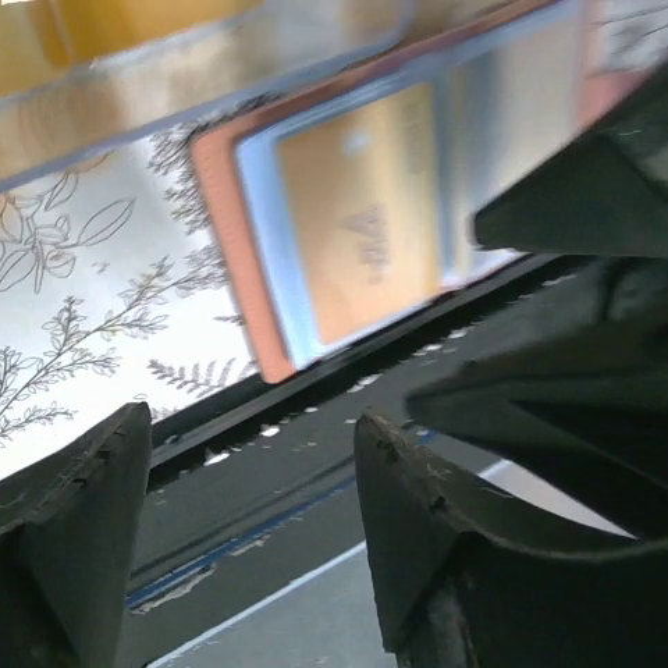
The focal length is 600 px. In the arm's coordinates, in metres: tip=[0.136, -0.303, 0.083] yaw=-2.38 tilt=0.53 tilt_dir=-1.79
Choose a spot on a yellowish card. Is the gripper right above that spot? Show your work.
Yellowish card: at (359, 163)
Where the gripper would land: (158, 290)
Offset right in the picture ≈ 0.070 m
Offset up in the picture ≈ 0.037 m
Picture right, in the arm's axes = (cos(yaw), sin(yaw)) = (cos(-2.38), sin(-2.38)) = (-0.724, -0.690)
Picture up, in the arm's axes = (-sin(yaw), cos(yaw)) = (0.690, -0.724)
Move = offset right × picture right + offset up × picture up = 0.070 × (-0.724, -0.690) + 0.037 × (0.690, -0.724) = (-0.025, -0.075) m
Goal = tip + move = (0.136, -0.303) + (-0.025, -0.075) = (0.111, -0.378) m
Length of the move = √((-0.025)² + (-0.075)²) = 0.079 m
Lined up (within 0.02 m)? 0.079 ≥ 0.02, so no
